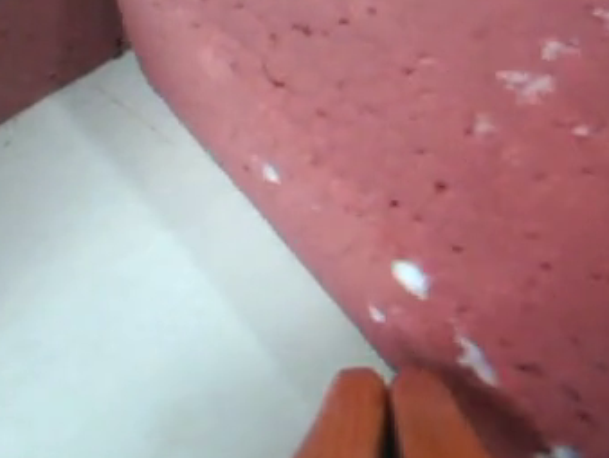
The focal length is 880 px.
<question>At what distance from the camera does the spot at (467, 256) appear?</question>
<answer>0.109 m</answer>
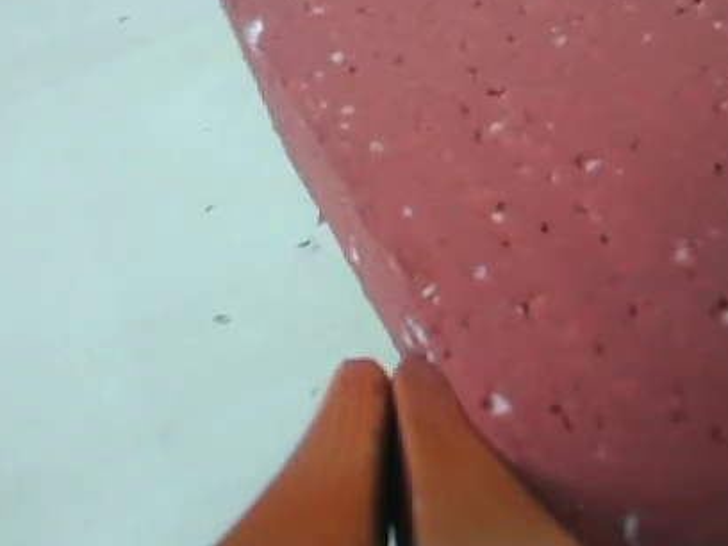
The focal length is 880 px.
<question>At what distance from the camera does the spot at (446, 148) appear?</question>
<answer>0.115 m</answer>
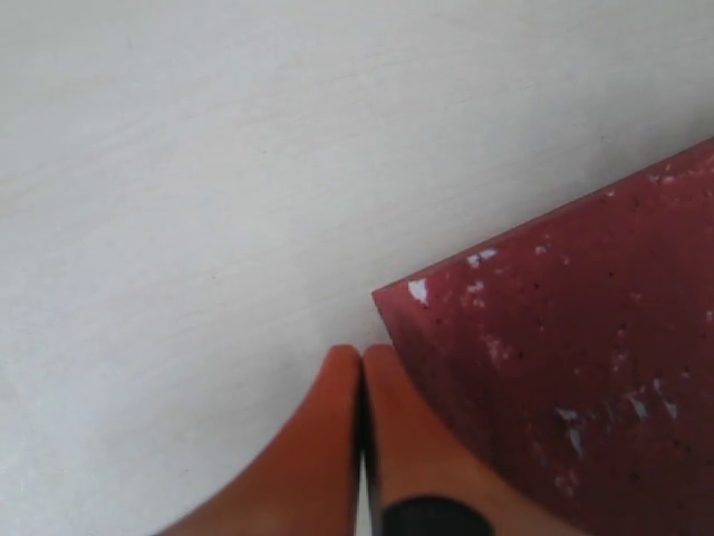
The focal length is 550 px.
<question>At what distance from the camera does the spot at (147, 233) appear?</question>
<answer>0.165 m</answer>
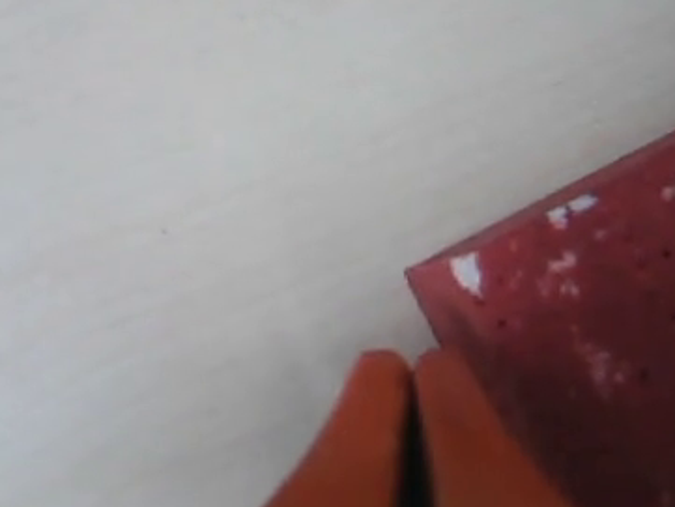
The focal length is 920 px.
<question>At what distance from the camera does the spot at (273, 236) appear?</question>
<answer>0.167 m</answer>
